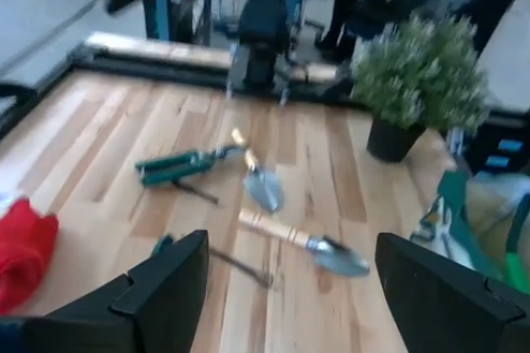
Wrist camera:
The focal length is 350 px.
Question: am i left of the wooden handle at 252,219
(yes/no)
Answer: No

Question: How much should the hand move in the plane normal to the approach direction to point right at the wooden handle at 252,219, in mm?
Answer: Left: 22 mm, down: 132 mm

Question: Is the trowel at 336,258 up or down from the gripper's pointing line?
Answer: Down

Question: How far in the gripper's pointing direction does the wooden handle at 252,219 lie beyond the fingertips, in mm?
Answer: 314 mm

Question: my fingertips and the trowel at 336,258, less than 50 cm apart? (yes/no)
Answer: Yes

